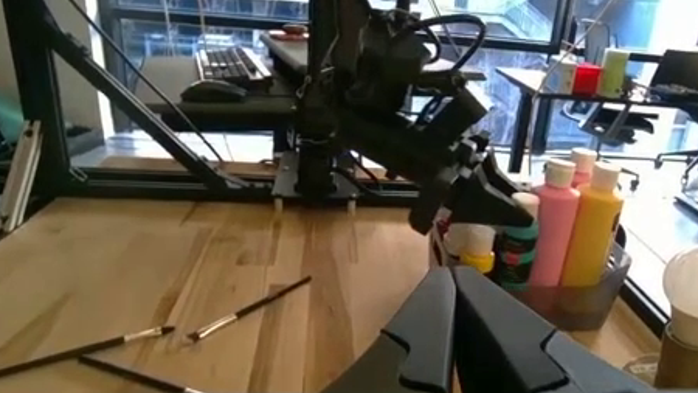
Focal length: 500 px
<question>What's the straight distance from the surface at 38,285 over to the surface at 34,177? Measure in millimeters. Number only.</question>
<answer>232</answer>
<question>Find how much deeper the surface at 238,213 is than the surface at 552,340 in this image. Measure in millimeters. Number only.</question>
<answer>661</answer>
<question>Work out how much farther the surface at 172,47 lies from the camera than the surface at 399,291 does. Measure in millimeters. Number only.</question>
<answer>2999</answer>
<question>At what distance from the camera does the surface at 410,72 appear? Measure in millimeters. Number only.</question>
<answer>435</answer>
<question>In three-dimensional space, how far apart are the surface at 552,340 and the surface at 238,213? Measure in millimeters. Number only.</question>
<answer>685</answer>
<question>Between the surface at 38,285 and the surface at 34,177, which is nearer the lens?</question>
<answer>surface at 38,285</answer>
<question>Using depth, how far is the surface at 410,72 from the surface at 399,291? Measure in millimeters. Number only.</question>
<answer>247</answer>
